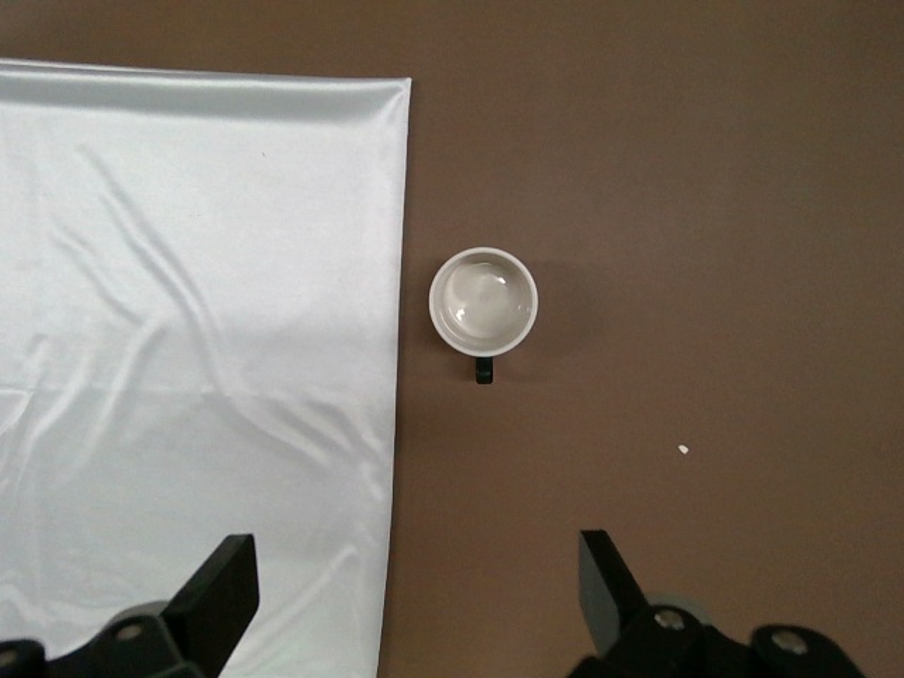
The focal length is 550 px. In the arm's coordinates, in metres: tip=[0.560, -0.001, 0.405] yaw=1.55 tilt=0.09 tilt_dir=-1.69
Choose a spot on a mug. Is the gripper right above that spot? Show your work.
Mug: at (482, 301)
Going straight down, the gripper lands at: (471, 366)
Error right in the image ≈ 0.009 m
Error up in the image ≈ 0.057 m
Image right, in the arm's axes = (cos(yaw), sin(yaw)) = (cos(1.55), sin(1.55)) = (0.021, 1.000)
Image up, in the arm's axes = (-sin(yaw), cos(yaw)) = (-1.000, 0.021)
Move = error right × image right + error up × image up = 0.009 × (0.021, 1.000) + 0.057 × (-1.000, 0.021) = (-0.057, 0.010) m
Goal = tip + move = (0.560, -0.001) + (-0.057, 0.010) = (0.503, 0.009) m
Length of the move = √((-0.057)² + 0.010²) = 0.058 m
Lined up (within 0.02 m)? 0.058 ≥ 0.02, so no
